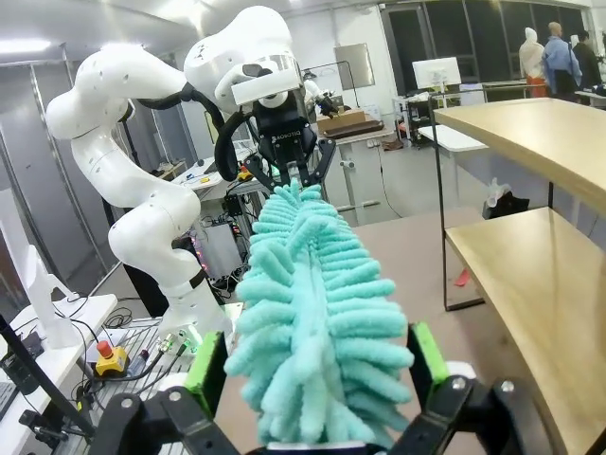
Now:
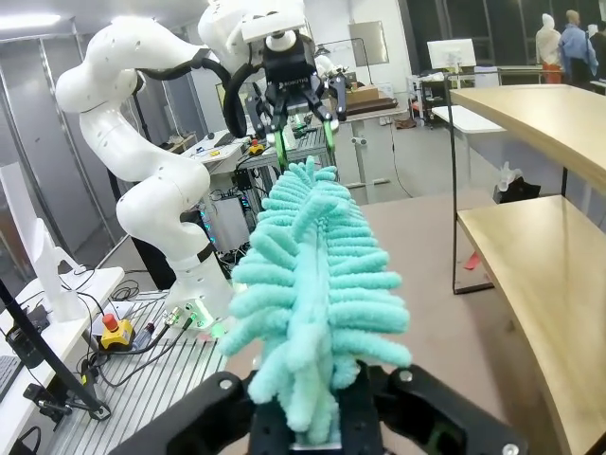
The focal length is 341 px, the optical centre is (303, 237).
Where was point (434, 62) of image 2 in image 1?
[419, 81]
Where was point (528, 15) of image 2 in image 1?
[511, 30]
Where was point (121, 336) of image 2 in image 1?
[116, 362]
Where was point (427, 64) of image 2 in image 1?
[413, 85]
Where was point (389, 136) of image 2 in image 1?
[377, 159]
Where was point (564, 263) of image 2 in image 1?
[553, 273]
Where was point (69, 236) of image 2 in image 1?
[61, 264]
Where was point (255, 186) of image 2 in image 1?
[245, 211]
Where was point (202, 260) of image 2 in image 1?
[194, 286]
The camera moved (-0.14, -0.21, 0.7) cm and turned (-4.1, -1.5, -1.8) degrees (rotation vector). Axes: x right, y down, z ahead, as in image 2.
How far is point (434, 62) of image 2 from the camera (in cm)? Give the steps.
In image 1: (419, 81)
Lens distortion: too large to triangulate
Depth by eye ≈ 436.7 cm
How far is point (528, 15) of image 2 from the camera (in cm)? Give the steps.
In image 1: (511, 30)
Lens distortion: too large to triangulate
Depth by eye ≈ 484.5 cm
